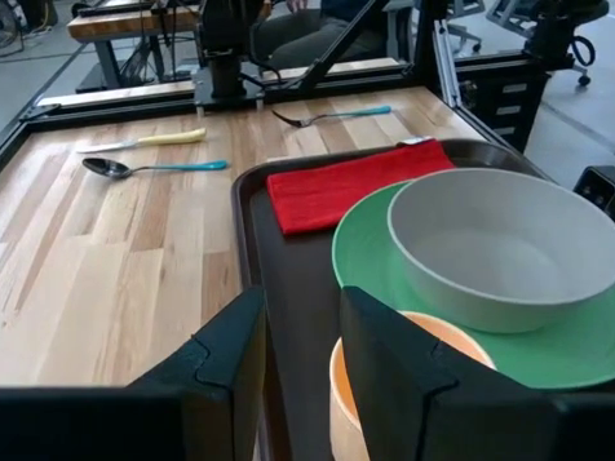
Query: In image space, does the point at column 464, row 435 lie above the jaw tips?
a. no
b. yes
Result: a.
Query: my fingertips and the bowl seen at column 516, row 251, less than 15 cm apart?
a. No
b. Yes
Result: a.
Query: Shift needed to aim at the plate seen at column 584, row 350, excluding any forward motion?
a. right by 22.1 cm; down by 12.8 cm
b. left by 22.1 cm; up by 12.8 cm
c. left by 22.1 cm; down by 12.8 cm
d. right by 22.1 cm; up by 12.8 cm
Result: a.
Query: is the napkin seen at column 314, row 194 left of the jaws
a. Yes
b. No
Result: b.
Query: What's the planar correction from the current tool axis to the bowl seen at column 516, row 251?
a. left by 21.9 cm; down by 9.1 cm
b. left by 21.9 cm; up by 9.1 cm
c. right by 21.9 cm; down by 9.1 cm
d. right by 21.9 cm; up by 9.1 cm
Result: c.
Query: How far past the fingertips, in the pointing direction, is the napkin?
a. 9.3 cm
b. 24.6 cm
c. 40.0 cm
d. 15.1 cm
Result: c.
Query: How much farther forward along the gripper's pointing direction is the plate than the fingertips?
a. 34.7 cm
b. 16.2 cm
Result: b.
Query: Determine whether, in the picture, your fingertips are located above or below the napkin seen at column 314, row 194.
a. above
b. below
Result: b.
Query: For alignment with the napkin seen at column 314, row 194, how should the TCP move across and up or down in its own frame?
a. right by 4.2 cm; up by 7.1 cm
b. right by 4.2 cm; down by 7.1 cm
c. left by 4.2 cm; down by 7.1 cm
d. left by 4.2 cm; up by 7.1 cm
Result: b.
